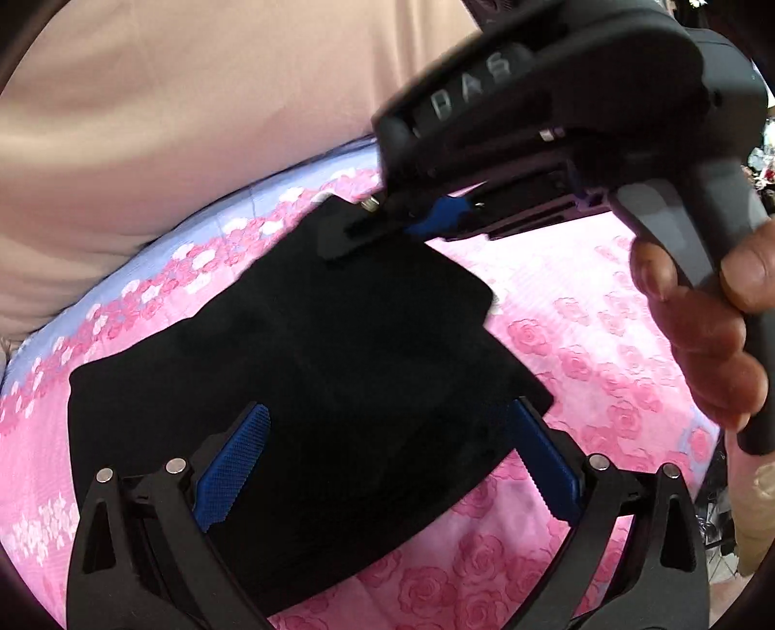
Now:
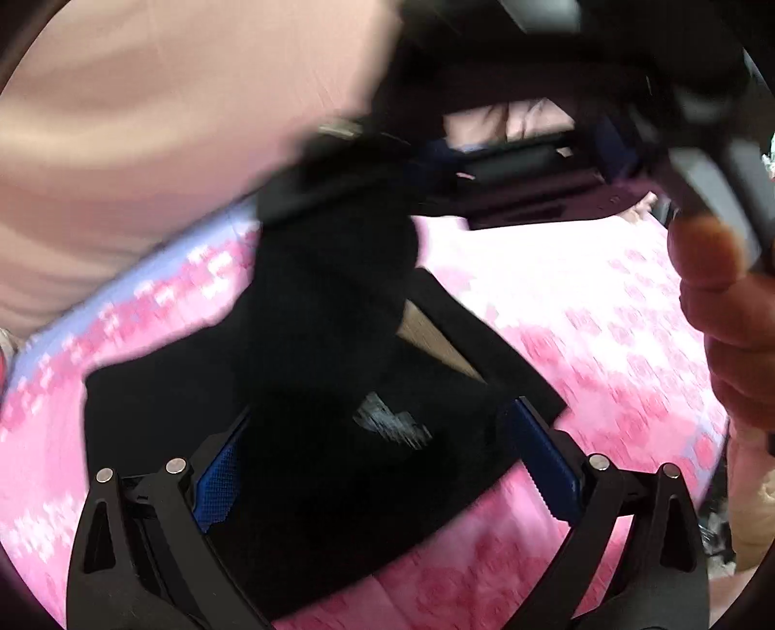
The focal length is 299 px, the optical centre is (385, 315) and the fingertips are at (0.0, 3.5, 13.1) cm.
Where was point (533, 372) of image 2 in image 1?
[519, 364]
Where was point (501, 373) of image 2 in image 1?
[493, 368]
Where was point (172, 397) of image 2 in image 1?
[153, 392]
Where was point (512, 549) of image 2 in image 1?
[498, 547]
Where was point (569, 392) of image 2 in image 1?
[556, 384]
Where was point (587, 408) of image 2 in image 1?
[577, 400]
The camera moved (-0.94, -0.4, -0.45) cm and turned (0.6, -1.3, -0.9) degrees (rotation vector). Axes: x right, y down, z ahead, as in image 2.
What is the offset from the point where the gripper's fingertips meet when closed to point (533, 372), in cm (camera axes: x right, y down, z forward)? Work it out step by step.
Match in image 1: (519, 364)
Lens distortion: too large to triangulate
Depth ≈ 18.4 cm
Right of the camera ≈ 10.1 cm
Down from the camera ≈ 3.9 cm
Offset = (right, down, depth) − fingertips = (10.1, 3.9, 18.4) − (0.0, 3.5, 13.1) = (10.1, 0.4, 5.3) cm
Between the fingers? no
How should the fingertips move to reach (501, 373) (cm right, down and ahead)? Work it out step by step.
Match in image 1: (493, 368)
Lens distortion: too large to triangulate
Depth ≈ 18.7 cm
Right of the camera ≈ 7.7 cm
Down from the camera ≈ 3.9 cm
Offset = (right, down, depth) − fingertips = (7.7, 3.9, 18.7) − (0.0, 3.5, 13.1) = (7.7, 0.4, 5.6) cm
Between the fingers? no
